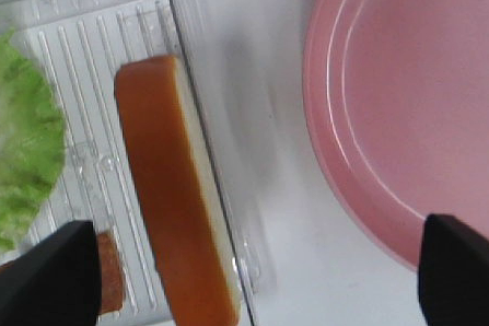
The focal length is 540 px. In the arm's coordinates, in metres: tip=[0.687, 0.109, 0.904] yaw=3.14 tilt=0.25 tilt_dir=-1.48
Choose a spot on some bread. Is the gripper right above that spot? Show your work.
Bread: at (177, 205)
Spot straight below the gripper: (258, 135)
Offset right in the image ~ -0.024 m
Offset up in the image ~ 0.000 m
Image right, in the arm's axes = (cos(yaw), sin(yaw)) = (cos(3.14), sin(3.14)) = (-1.000, 0.002)
Image up, in the arm's axes = (-sin(yaw), cos(yaw)) = (-0.002, -1.000)
Move = offset right * image right + offset up * image up = -0.024 * (-1.000, 0.002) + 0.000 * (-0.002, -1.000) = (0.024, 0.000) m
Target = tip + move = (0.687, 0.109) + (0.024, 0.000) = (0.711, 0.109) m
Distance to move = sqrt(0.024**2 + 0.000**2) = 0.024 m
Lined up (within 0.02 m)? 0.024 >= 0.02, so no
